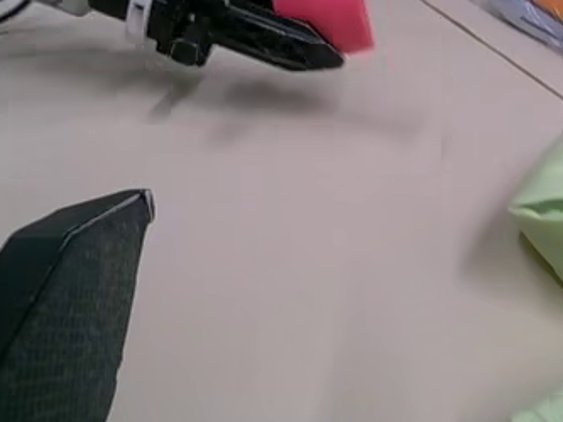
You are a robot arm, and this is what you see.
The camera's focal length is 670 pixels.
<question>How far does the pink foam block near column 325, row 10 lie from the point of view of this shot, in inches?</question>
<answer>I'd say 14.3 inches.</answer>
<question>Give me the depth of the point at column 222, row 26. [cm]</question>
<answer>Its depth is about 35.8 centimeters.</answer>
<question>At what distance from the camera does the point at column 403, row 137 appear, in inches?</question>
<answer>15.6 inches from the camera.</answer>
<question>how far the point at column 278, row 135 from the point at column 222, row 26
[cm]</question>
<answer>My estimate is 6.9 centimeters.</answer>
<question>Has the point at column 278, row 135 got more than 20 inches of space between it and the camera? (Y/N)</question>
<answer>N</answer>
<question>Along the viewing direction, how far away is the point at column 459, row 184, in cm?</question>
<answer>It's about 35.6 centimeters away.</answer>
